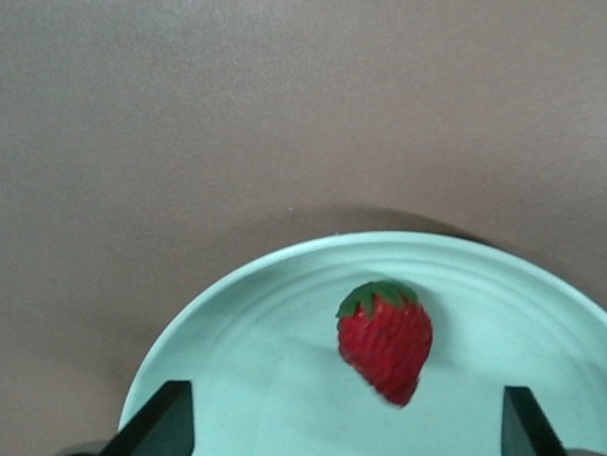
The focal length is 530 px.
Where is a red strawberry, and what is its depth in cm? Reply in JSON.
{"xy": [385, 328], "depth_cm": 17.0}
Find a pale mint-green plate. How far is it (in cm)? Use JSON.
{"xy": [290, 425], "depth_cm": 20.1}
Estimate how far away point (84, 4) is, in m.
0.184
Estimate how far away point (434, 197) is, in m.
0.185
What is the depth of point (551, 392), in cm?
18.8
